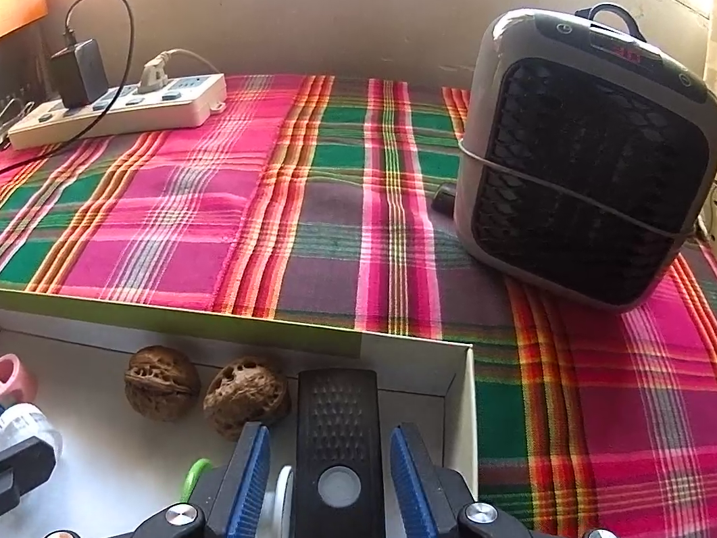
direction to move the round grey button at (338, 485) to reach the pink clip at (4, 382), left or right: left
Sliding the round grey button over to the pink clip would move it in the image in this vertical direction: up.
